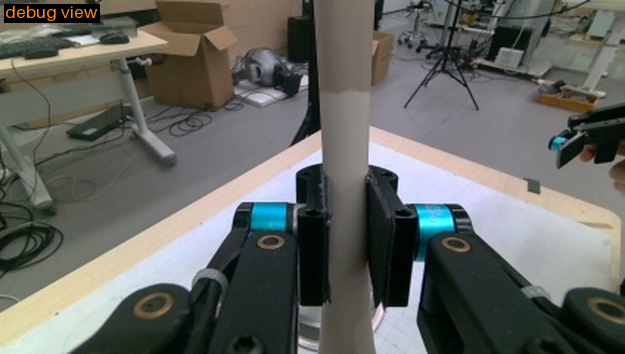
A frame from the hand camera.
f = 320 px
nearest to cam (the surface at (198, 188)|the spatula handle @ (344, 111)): the spatula handle @ (344, 111)
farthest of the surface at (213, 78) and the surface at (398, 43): the surface at (398, 43)
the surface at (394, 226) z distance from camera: 7.5 cm
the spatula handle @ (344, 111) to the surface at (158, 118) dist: 240.9 cm
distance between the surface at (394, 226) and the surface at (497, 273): 2.3 cm
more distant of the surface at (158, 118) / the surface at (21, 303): the surface at (158, 118)
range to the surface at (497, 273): 6.0 cm
